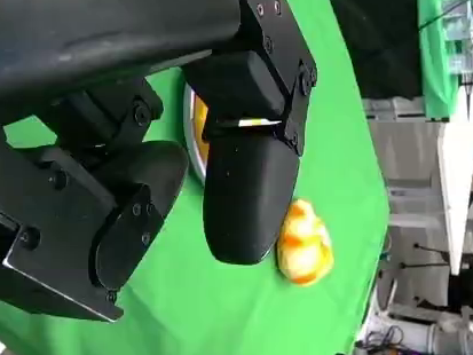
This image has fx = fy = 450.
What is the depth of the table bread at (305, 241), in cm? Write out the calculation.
Physical size ≈ 10.2 cm
Opposite edges: (305, 200), (305, 285)
Size in pixels = 285 - 200 = 85 px
Distance = focal length · physical size / size in pixels = 450 · 10.2 / 85 = 54.0 cm
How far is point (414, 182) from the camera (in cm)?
137.2
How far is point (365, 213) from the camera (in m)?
0.823
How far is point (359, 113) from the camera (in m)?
0.796
